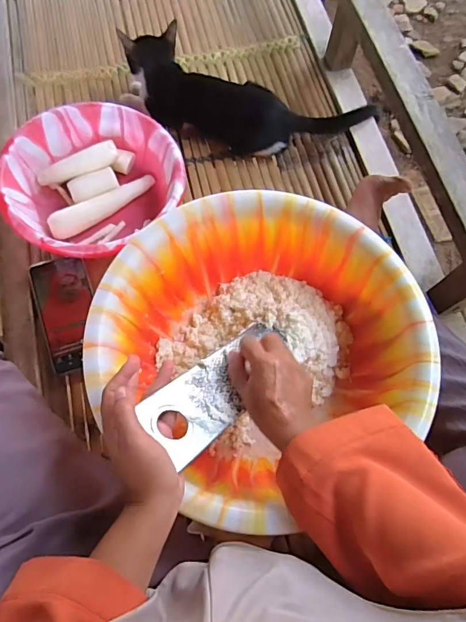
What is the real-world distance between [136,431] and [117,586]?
11.3cm

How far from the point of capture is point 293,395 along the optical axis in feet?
1.393

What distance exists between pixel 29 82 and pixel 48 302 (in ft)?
1.438

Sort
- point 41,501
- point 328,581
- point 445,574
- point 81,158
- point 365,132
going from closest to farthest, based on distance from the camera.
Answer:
point 445,574 → point 328,581 → point 41,501 → point 81,158 → point 365,132

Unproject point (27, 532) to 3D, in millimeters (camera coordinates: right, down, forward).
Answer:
(-188, 202, 386)

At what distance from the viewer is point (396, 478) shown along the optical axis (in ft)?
1.166

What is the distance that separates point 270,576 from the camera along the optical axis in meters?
0.348

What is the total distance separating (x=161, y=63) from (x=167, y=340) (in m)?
0.456

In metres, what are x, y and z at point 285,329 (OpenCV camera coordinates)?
(0.070, 0.025, 0.561)

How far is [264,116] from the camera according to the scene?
2.288ft

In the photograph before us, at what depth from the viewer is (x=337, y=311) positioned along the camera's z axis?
59.5cm

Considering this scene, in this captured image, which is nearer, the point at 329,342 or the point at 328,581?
the point at 328,581

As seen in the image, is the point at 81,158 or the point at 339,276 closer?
the point at 339,276

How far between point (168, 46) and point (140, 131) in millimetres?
147

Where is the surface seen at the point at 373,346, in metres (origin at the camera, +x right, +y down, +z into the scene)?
(0.185, 0.046, 0.556)

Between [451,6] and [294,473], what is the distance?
195.2 centimetres

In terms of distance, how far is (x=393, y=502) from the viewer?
34.5 centimetres

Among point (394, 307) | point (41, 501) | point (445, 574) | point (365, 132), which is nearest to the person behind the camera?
point (445, 574)

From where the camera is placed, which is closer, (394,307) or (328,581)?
(328,581)

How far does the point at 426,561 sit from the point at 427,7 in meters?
2.010

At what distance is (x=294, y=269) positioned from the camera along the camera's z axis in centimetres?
61.4

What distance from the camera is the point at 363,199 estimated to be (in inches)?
24.54

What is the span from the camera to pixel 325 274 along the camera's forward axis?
0.591 m
